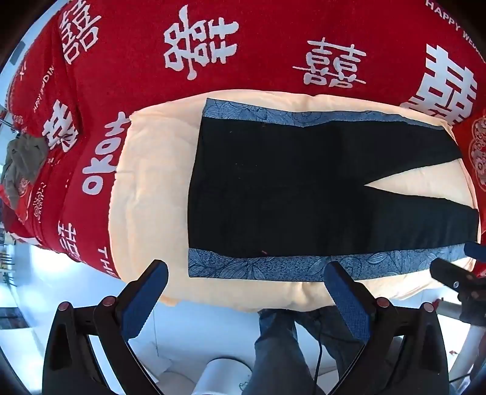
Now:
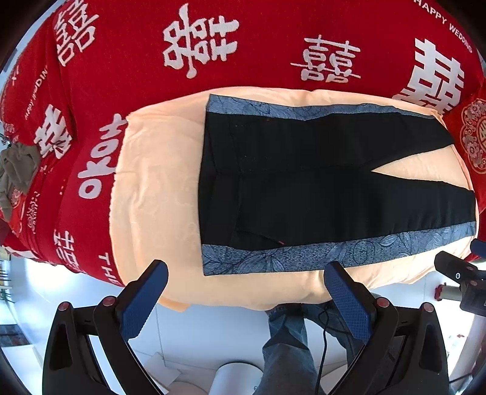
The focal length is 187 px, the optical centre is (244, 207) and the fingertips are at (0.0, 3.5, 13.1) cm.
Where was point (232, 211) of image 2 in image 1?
[219, 218]
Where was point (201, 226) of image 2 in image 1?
[189, 230]
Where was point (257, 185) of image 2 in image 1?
[246, 194]
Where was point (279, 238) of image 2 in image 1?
[262, 247]
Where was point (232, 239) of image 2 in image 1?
[217, 245]
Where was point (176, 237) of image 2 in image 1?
[167, 238]
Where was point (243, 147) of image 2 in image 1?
[236, 154]
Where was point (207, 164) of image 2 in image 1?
[199, 169]
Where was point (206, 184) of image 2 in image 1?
[195, 190]
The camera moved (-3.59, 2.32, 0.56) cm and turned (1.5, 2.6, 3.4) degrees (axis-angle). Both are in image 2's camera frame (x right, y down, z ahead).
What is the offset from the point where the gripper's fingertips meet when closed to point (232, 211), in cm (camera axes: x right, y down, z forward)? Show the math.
In image 1: (219, 218)
Lens distortion: small
Corrected for the turn = (219, 218) rotated by (-1.5, -2.6, -3.4) degrees = (211, 225)
Parallax in x = 211 - 232 = -21 px
Pixels from centre = 211 - 244 = -33 px
Depth = (focal length * move right - pixels from centre * move ahead) / parallax = (187 * (-3.59) - (-33) * 0.56) / (-21) = (-671.33 - (-18.48)) / (-21) = -652.85 / (-21) = 31.1 cm
Right of the camera = (x - centre x) * depth / focal length = (232 - 244) * 31.1 / 187 = -2.0 cm
Down from the camera = (y - centre y) * depth / focal length = (211 - 207) * 31.1 / 187 = 0.7 cm
From the fingertips = (right, down, depth) - fingertips = (-2.0, 0.7, 31.1) - (0.0, 3.5, 13.1) = (-2.0, -2.8, 18.0) cm
Between the fingers? no
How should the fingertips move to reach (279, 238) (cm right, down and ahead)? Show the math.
In image 1: (262, 247)
Lens distortion: small
Corrected for the turn = (262, 247) rotated by (-1.5, -2.6, -3.4) degrees = (256, 251)
Parallax in x = 256 - 279 = -23 px
Pixels from centre = 256 - 244 = 12 px
Depth = (focal length * move right - pixels from centre * move ahead) / parallax = (187 * (-3.59) - 12 * 0.56) / (-23) = (-671.33 - 6.72) / (-23) = -678.05 / (-23) = 29.5 cm
Right of the camera = (x - centre x) * depth / focal length = (279 - 244) * 29.5 / 187 = 5.5 cm
Down from the camera = (y - centre y) * depth / focal length = (238 - 207) * 29.5 / 187 = 4.9 cm
From the fingertips = (right, down, depth) - fingertips = (5.5, 4.9, 29.5) - (0.0, 3.5, 13.1) = (5.5, 1.4, 16.4) cm
Between the fingers? no
